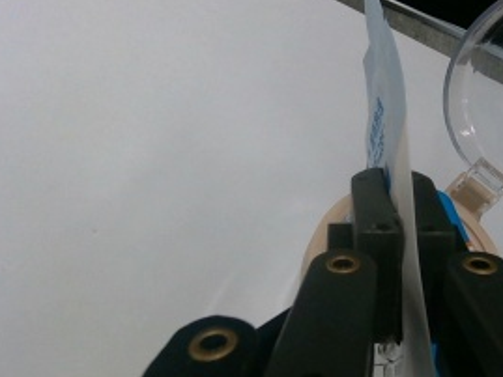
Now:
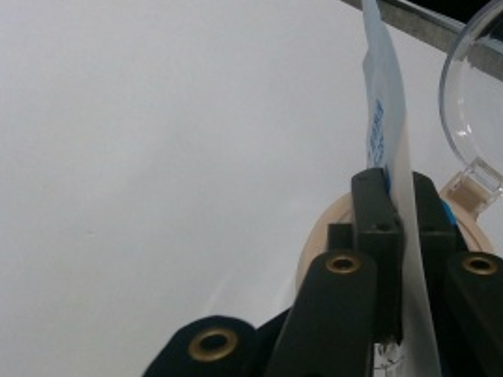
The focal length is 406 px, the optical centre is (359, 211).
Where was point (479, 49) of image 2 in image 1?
[481, 54]
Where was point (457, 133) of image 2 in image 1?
[460, 133]
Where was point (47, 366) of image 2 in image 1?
[49, 365]
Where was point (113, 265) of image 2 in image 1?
[115, 265]
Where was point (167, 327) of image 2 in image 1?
[168, 328]
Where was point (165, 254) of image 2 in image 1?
[167, 254]
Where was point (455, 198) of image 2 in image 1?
[458, 199]
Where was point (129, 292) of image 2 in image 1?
[132, 291]
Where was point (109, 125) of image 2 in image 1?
[113, 126]
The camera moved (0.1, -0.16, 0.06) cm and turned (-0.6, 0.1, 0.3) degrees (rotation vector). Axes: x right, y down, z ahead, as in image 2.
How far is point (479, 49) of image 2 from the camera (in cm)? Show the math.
Same point in image 1: (481, 54)
Lens distortion: small
Without the rotation = (481, 54) rotated by (0.6, -0.1, -0.3) degrees = (480, 49)
Parallax in x = 480 - 479 = 1 px, too small to triangulate
Estimated depth ≈ 13.9 cm
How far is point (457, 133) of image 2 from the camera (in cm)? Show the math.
Same point in image 1: (460, 133)
Lens distortion: small
Without the rotation = (460, 133) rotated by (0.6, -0.1, -0.3) degrees = (459, 128)
Parallax in y = 128 - 133 = -5 px, too small to triangulate
Estimated depth ≈ 15.4 cm
